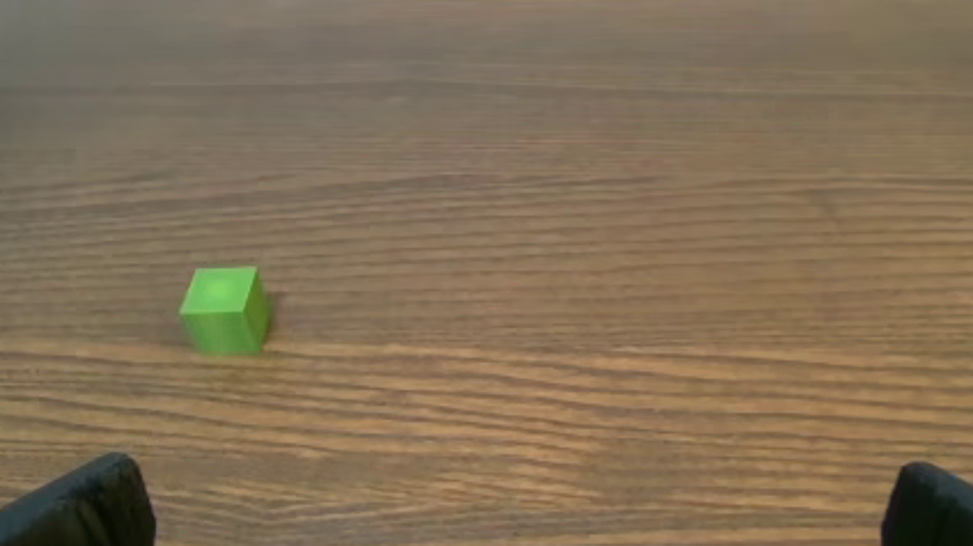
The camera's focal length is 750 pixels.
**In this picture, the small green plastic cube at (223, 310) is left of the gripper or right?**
Left, as far as I can tell.

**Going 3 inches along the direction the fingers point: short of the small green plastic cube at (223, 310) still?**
Yes

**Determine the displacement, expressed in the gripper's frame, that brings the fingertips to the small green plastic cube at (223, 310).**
It's 4.8 inches to the left, 3.4 inches down and 7.4 inches forward.

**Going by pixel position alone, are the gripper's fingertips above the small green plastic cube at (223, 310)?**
No.

